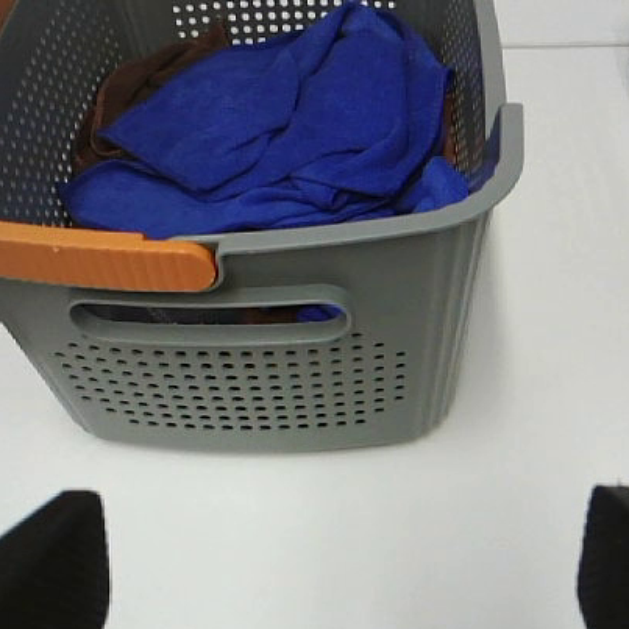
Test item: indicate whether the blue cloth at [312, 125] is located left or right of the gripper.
Left!
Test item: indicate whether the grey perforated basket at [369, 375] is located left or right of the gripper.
Right!
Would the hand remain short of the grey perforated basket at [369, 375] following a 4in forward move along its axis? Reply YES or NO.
YES
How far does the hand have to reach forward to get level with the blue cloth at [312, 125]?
Still 16.9in.
